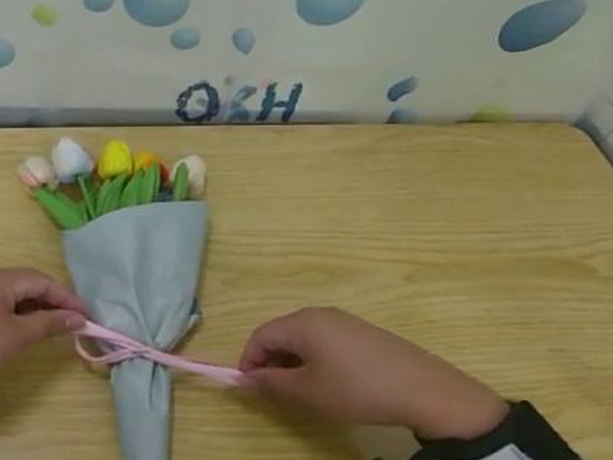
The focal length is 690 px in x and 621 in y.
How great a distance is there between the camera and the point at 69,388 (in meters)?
0.501

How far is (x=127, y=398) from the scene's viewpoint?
1.577ft

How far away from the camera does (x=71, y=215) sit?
1.845 feet

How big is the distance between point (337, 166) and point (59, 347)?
340mm

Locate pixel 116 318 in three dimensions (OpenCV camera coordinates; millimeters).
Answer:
(-134, 74, 503)

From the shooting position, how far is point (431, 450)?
456mm

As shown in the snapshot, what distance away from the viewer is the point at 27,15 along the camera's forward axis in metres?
0.561

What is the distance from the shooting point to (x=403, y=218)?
694 millimetres

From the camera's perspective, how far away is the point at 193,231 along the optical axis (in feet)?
1.849

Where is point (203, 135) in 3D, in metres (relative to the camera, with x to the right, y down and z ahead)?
(-0.100, -0.107, 0.714)

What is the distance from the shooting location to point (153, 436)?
0.470m

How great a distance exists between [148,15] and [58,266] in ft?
0.858

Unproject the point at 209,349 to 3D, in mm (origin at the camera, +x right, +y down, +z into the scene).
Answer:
(-73, 103, 545)

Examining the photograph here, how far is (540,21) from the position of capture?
667 millimetres
